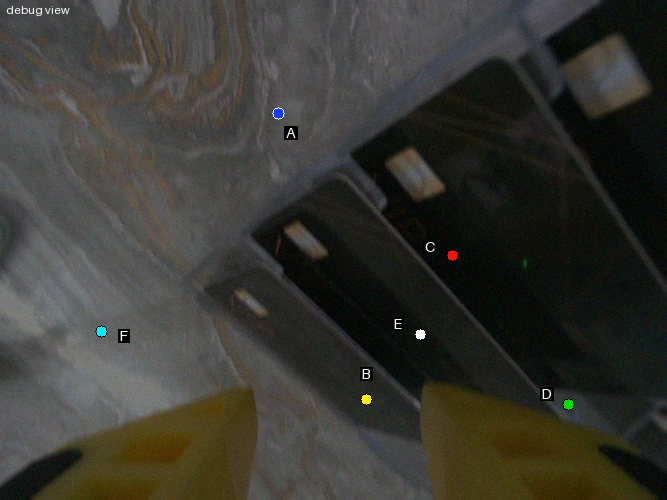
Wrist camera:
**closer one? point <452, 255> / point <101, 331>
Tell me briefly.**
Point <452, 255> is nearer.

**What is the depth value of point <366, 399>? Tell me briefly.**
I'd say 0.131m.

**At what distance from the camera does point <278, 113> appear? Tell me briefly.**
About 0.139m.

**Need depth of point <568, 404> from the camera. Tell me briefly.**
Close to 0.101m.

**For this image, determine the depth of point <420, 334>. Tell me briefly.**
Point <420, 334> sits about 0.101m away.

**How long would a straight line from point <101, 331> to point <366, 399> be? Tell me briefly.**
That's roughly 0.093m.

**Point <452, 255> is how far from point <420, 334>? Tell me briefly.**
Close to 0.025m.

